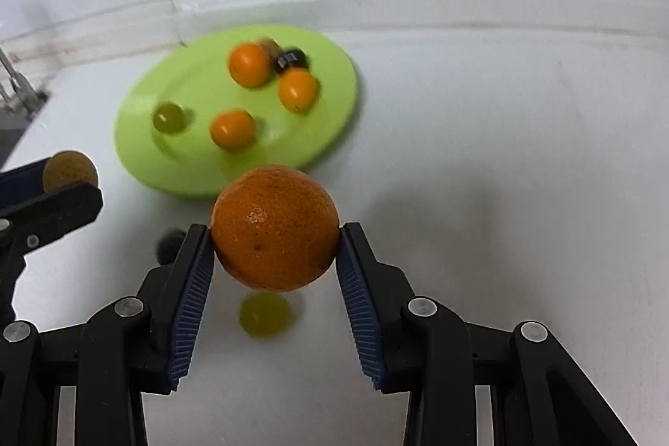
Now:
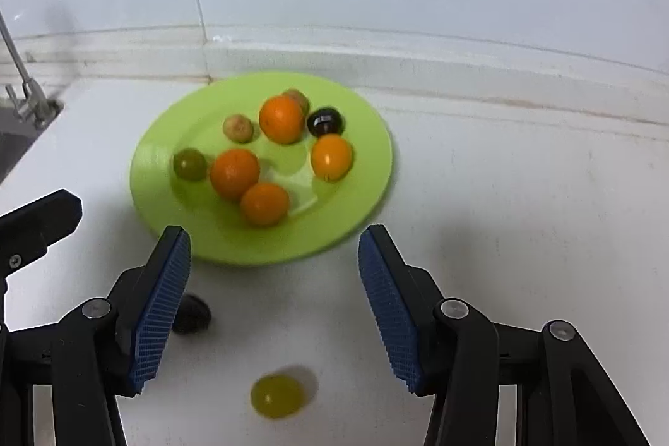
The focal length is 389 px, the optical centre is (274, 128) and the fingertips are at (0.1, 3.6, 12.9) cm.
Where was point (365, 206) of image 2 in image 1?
[334, 127]
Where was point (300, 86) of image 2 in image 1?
[266, 33]
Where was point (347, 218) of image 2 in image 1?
[317, 141]
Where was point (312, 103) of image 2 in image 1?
[278, 45]
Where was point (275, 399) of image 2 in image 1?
[262, 317]
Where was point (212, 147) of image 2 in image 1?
[187, 100]
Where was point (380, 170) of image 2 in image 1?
[346, 96]
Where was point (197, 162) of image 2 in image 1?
[174, 114]
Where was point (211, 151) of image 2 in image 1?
[186, 104]
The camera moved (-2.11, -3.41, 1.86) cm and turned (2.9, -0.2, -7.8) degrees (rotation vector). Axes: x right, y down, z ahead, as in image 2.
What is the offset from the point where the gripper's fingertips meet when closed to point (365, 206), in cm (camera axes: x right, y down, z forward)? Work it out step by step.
Match in image 1: (334, 127)
Lens distortion: small
Without the rotation = (334, 127) rotated by (-2.9, 0.2, 7.8) degrees = (334, 155)
Disparity in y = 155 - 206 = -51 px
Pixels from centre = 155 - 128 = 27 px
Depth = (focal length * move down - pixels from centre * move ahead) / disparity = (389 * (-3.41) - 27 * 1.86) / (-51) = (-1326.49 - 50.22) / (-51) = -1376.71 / (-51) = 27.0 cm
Right of the camera ≈ 6.6 cm
Down from the camera ≈ 5.6 cm
From the fingertips = (right, down, depth) - fingertips = (6.6, 5.6, 27.0) - (0.1, 3.6, 12.9) = (6.5, 2.0, 14.1) cm
Is that point where the fingertips would close? no
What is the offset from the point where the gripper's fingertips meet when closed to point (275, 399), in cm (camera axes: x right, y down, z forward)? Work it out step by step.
Match in image 1: (262, 317)
Lens distortion: too large to triangulate
Estimated depth ≈ 16.8 cm
Right of the camera ≈ 0.1 cm
Down from the camera ≈ 14.2 cm
From the fingertips = (right, down, depth) - fingertips = (0.1, 14.2, 16.8) - (0.1, 3.6, 12.9) = (0.0, 10.6, 3.9) cm
Is that point where the fingertips would close? no
